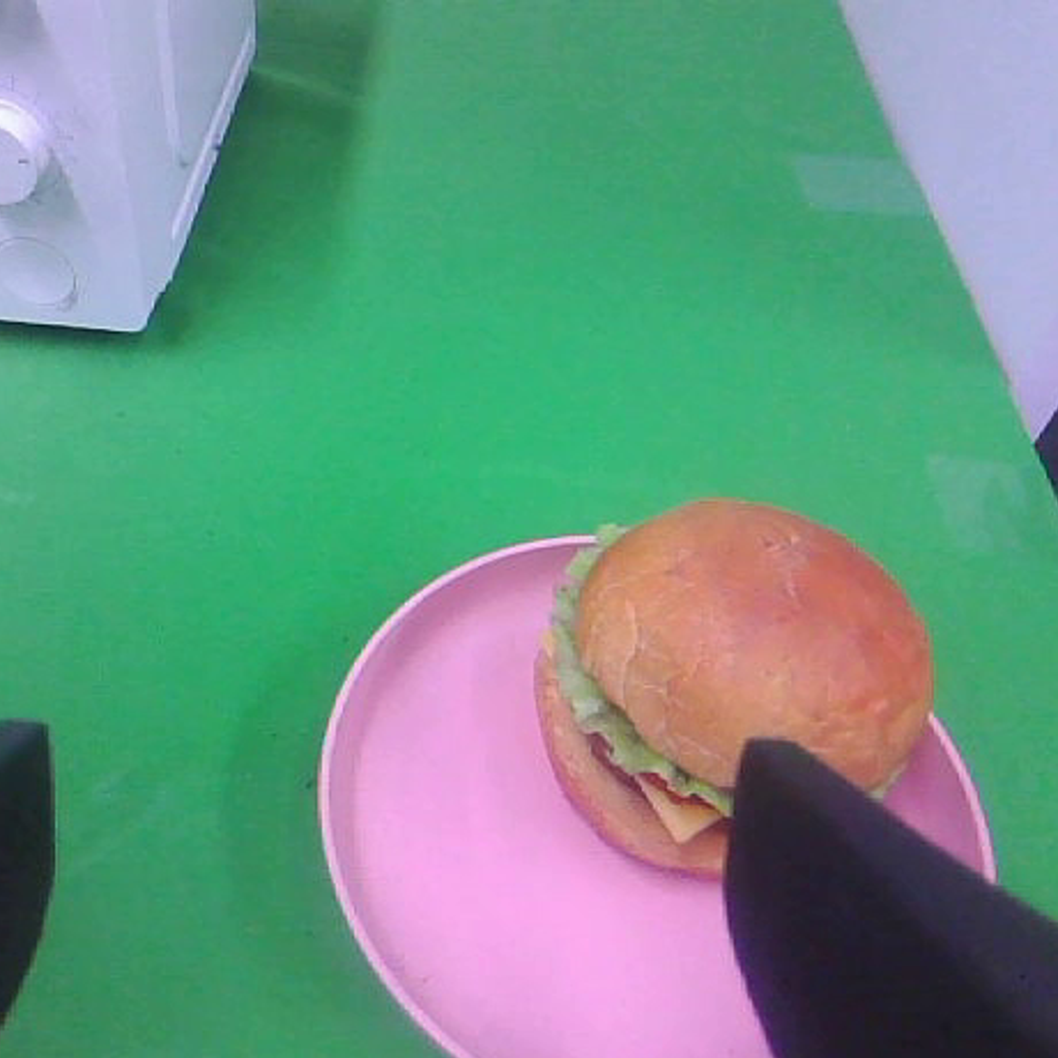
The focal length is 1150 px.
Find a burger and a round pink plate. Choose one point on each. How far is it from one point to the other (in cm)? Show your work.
Burger: at (732, 668), depth ≈ 31.1 cm
Round pink plate: at (451, 884), depth ≈ 36.6 cm
Difference across the image ≈ 10.6 cm
Depth difference = 36.6 - 31.1 = 5.5 cm
Straight-line distance = √(difference across the image² + depth difference²) = √(10.6² + 5.5²) = 11.9 cm
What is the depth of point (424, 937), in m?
0.354
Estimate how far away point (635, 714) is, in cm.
32.8
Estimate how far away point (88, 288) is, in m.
0.499
